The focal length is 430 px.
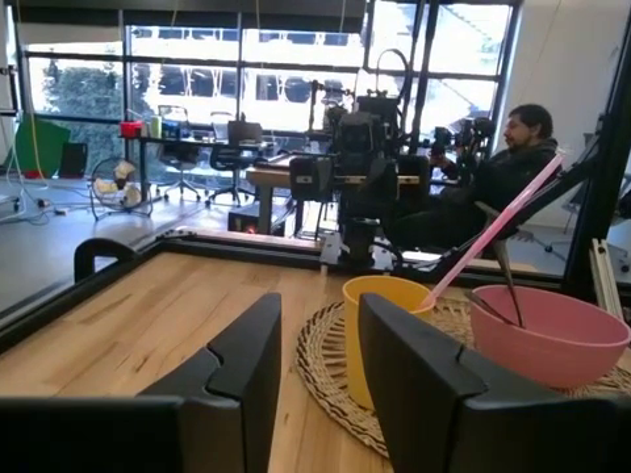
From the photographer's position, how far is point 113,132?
4.522 metres

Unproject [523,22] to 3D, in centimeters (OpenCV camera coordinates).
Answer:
(170.0, -175.2, 360.6)

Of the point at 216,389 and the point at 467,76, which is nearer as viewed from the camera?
the point at 216,389

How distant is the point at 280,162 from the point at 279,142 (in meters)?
2.033

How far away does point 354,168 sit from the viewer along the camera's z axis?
1.925 ft

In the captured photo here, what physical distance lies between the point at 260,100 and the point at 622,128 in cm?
387.7

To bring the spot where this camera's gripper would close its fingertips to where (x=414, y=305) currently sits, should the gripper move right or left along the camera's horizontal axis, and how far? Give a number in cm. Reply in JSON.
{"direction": "right", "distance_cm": 9.1}

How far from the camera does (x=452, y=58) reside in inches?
148.77

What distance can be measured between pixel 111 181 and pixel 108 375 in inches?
173.16

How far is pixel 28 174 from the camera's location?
4.472 meters

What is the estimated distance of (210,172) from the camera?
14.565 ft

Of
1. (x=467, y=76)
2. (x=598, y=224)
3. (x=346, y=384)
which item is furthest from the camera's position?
(x=467, y=76)

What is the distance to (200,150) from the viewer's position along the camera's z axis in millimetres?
4337

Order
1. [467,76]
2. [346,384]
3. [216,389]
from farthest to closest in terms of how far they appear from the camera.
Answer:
[467,76] → [346,384] → [216,389]

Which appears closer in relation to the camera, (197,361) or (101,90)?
(197,361)

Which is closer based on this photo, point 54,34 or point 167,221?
point 167,221

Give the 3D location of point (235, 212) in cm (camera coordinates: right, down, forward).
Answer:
(-53.8, -16.3, 283.0)

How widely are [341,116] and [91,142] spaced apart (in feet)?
15.768

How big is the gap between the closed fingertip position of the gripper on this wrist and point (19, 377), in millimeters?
421

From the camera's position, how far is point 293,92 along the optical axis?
13.546 feet

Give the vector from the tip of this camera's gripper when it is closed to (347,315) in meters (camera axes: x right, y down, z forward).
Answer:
(0.026, 0.051, 0.274)

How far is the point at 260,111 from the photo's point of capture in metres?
4.218

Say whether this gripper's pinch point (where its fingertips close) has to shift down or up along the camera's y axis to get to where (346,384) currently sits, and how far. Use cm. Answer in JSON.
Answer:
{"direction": "down", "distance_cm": 13.0}

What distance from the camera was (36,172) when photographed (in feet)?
14.725

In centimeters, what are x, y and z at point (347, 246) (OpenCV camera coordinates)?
(5.5, 1.7, 75.9)

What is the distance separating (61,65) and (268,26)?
94.63 inches

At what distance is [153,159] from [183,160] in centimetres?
36.5
